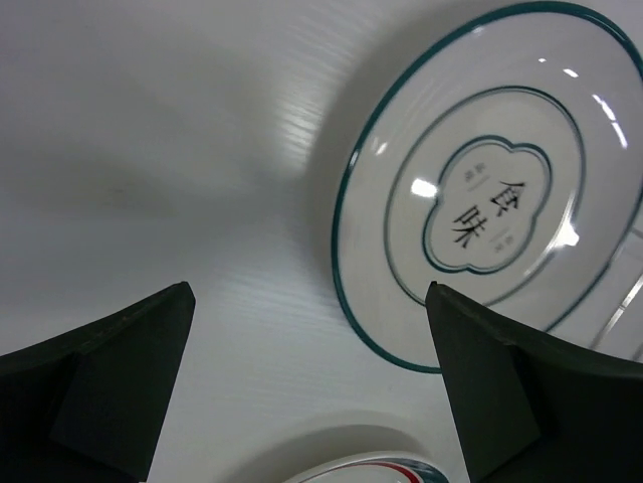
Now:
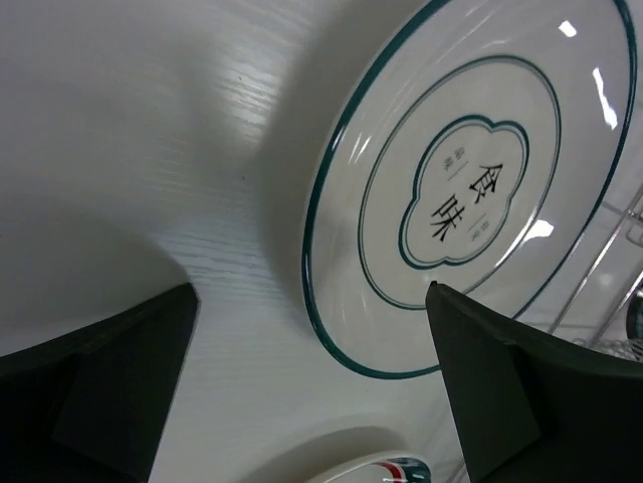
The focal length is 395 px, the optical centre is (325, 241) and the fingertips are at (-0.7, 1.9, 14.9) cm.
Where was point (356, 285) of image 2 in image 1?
[381, 280]
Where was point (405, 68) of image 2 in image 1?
[423, 92]
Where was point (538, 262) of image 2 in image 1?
[566, 282]
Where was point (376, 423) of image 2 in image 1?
[394, 425]
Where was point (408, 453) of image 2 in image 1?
[418, 457]
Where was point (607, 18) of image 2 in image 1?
[620, 62]
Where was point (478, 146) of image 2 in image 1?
[498, 163]
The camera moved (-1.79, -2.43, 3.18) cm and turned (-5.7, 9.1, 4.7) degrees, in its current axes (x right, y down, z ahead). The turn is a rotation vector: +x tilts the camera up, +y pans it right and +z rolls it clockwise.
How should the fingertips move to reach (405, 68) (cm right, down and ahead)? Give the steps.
Same point in image 1: (423, 92)
Lens distortion: small
Corrected for the turn = (423, 92) rotated by (5.7, -9.1, -4.7) degrees = (347, 44)
Disparity in x = 347 - 405 = -58 px
Pixels from centre = 347 - 325 = 22 px
Depth = (focal length * move right - pixels from centre * move ahead) / disparity = (395 * (-1.79) - 22 * 3.18) / (-58) = (-707.05 - 69.96) / (-58) = -777.01 / (-58) = 13.4 cm
Right of the camera = (x - centre x) * depth / focal length = (405 - 325) * 13.4 / 395 = 2.7 cm
Down from the camera = (y - centre y) * depth / focal length = (68 - 241) * 13.4 / 395 = -5.9 cm
From the fingertips = (right, down, depth) - fingertips = (2.7, -5.9, 13.4) - (-0.7, 1.9, 14.9) = (3.4, -7.8, -1.5) cm
If I closed now, would that point be between the fingertips? no
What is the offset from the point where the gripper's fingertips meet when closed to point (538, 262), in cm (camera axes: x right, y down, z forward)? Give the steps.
Same point in image 1: (566, 282)
Lens distortion: small
Corrected for the turn = (566, 282) rotated by (5.7, -9.1, -4.7) degrees = (487, 225)
Disparity in x = 487 - 538 = -51 px
Pixels from centre = 487 - 325 = 162 px
Depth = (focal length * move right - pixels from centre * move ahead) / disparity = (395 * (-1.79) - 162 * 3.18) / (-51) = (-707.05 - 515.16) / (-51) = -1222.21 / (-51) = 24.0 cm
Right of the camera = (x - centre x) * depth / focal length = (538 - 325) * 24.0 / 395 = 12.9 cm
Down from the camera = (y - centre y) * depth / focal length = (262 - 241) * 24.0 / 395 = 1.3 cm
From the fingertips = (right, down, depth) - fingertips = (12.9, 1.3, 24.0) - (-0.7, 1.9, 14.9) = (13.6, -0.6, 9.1) cm
If I closed now, would that point be between the fingertips? no
